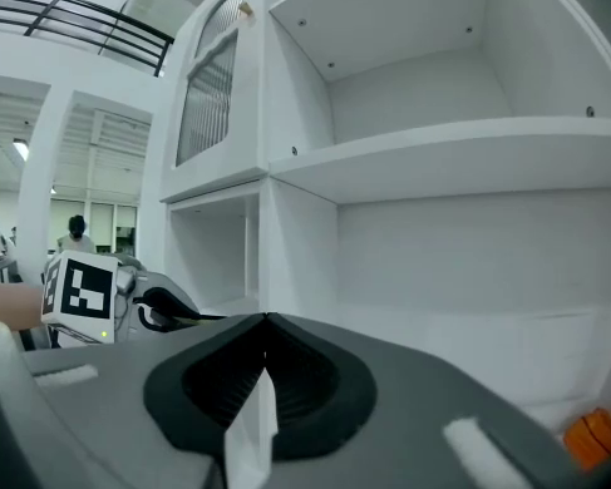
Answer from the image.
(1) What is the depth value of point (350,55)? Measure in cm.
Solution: It's about 33 cm away.
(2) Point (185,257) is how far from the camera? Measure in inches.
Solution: Its depth is about 16 in.
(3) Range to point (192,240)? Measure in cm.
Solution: I'd say 42 cm.
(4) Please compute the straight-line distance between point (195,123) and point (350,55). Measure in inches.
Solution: Estimated: 16 in.
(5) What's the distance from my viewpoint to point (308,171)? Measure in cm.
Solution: It's roughly 21 cm from the lens.
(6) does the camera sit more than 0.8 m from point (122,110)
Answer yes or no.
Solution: Yes.
